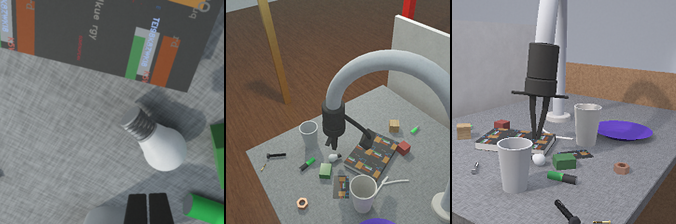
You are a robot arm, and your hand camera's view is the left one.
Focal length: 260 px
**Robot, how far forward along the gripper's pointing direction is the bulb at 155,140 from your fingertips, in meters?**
0.042

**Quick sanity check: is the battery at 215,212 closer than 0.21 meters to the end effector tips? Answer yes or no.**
yes

